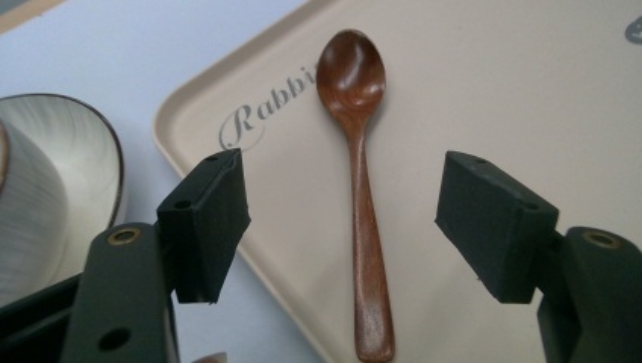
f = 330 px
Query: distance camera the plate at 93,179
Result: 191 mm
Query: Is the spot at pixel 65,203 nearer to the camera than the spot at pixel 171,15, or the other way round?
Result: the spot at pixel 65,203
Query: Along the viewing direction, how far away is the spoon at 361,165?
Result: 173 mm
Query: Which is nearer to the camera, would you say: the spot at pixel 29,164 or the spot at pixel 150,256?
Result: the spot at pixel 150,256
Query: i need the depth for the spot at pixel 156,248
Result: 69 mm
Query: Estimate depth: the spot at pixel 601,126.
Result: 172 mm
